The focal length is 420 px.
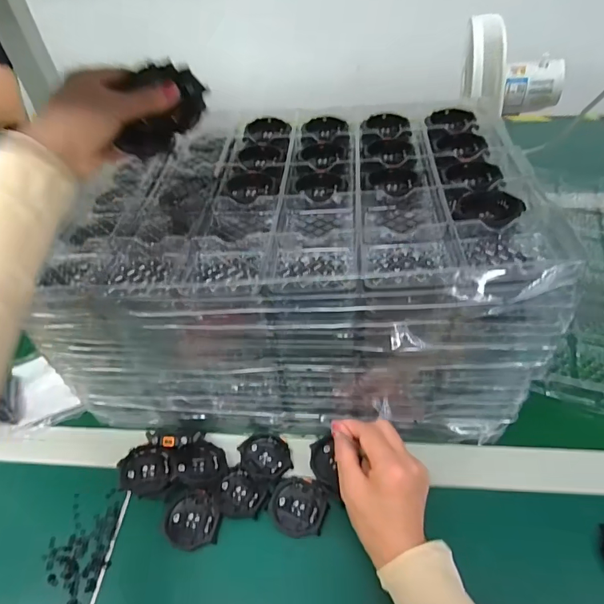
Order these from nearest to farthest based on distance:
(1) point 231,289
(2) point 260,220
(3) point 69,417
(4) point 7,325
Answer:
1. (4) point 7,325
2. (1) point 231,289
3. (2) point 260,220
4. (3) point 69,417

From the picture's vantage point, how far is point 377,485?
13.14 inches

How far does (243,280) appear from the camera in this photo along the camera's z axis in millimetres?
325

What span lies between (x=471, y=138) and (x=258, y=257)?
263 millimetres

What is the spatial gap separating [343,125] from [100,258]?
11.94 inches

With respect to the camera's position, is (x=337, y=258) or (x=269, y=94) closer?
(x=337, y=258)

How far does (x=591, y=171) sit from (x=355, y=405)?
630 mm

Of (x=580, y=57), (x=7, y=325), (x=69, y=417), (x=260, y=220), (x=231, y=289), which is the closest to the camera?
(x=7, y=325)

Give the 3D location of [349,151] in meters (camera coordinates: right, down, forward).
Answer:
(0.050, -0.159, 0.448)

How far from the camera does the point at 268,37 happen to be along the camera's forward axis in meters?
1.02

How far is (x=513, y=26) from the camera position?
3.354ft

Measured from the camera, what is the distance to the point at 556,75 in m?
1.00

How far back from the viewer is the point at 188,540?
1.250ft

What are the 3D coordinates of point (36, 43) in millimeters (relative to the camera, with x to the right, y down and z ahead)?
(-369, -359, 589)

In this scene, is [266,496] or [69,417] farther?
[69,417]

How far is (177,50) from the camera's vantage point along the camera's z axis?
37.34 inches

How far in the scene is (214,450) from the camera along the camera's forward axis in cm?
42.9

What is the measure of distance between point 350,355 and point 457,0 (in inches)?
41.30

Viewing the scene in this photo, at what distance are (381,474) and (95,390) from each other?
0.30 metres

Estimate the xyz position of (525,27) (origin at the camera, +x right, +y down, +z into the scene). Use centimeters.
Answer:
(53.3, -65.5, 101.0)

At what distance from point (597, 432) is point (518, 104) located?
2.664 ft

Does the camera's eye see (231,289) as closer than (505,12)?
Yes

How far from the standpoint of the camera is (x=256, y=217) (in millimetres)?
391
